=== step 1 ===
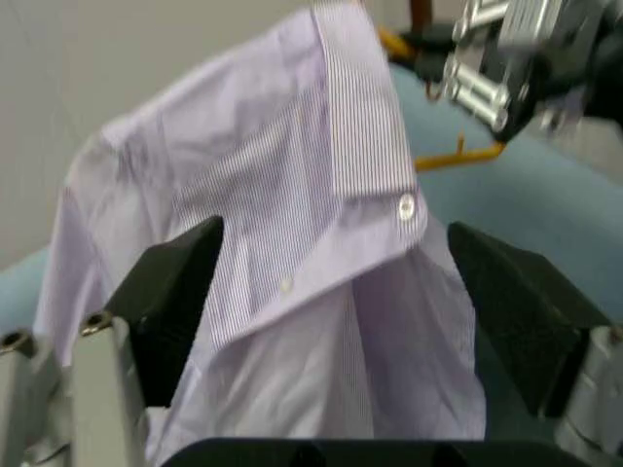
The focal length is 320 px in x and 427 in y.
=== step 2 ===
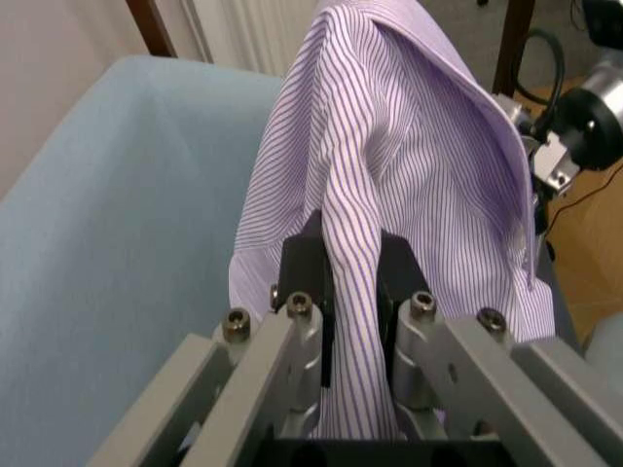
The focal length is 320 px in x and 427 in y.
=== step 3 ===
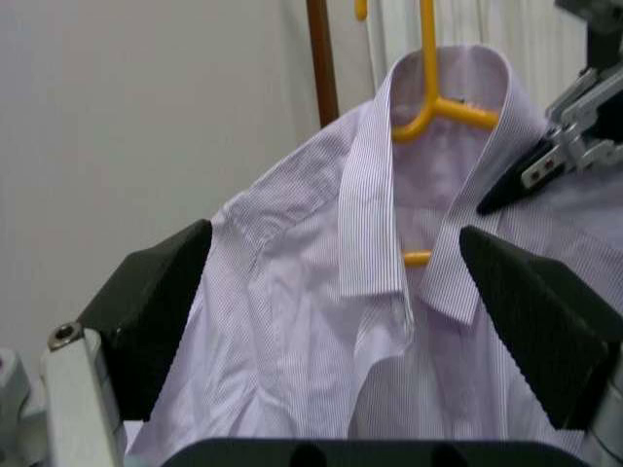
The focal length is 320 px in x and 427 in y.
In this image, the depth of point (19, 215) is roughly 18.5 inches.
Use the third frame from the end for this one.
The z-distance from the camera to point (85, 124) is 21.9 inches.
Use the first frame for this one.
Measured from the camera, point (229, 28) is 24.9 inches away.
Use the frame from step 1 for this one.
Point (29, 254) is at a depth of 21.7 inches.
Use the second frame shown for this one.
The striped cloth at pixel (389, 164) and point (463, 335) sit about 3.8 inches from each other.
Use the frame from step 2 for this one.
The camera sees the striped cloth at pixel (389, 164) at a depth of 6.3 inches.
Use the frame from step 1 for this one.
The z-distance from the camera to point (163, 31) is 22.9 inches.
